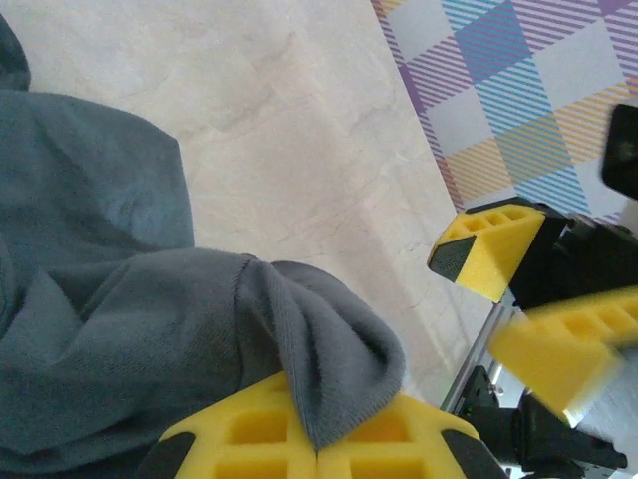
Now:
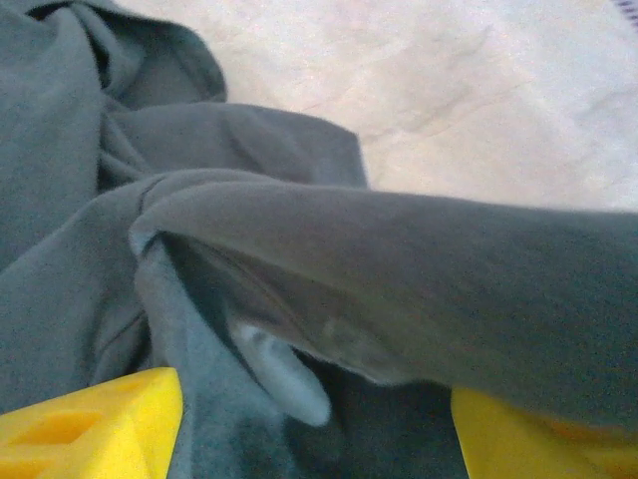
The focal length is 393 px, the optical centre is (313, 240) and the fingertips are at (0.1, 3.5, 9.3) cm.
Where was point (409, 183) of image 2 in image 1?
[219, 180]
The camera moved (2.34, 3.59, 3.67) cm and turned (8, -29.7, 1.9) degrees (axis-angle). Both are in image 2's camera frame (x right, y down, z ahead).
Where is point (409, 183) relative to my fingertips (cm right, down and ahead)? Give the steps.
Same point in image 1: (219, 180)
Lens distortion: small
With the camera's turn undone = (219, 180) rotated by (-8, 29.7, -1.9) degrees = (427, 236)
Shift in y = 236 − 183 = 53 px
Pixels from centre = 236 − 240 = -4 px
Depth = (focal length × move down − pixels from centre × move ahead) ÷ shift = (393 × 3.59 − (-4) × 3.67) ÷ 53 = (1410.87 − (-14.68)) ÷ 53 = 1425.55 ÷ 53 = 26.9 cm
Right of the camera = (x − centre x) × depth ÷ focal length = (409 − 313) × 26.9 ÷ 393 = 6.6 cm
Down from the camera = (y − centre y) × depth ÷ focal length = (183 − 240) × 26.9 ÷ 393 = -3.9 cm
Offset = (right, down, depth) − fingertips = (6.6, -3.9, 26.9) − (0.1, 3.5, 9.3) = (6.5, -7.4, 17.6) cm
Between the fingers? no
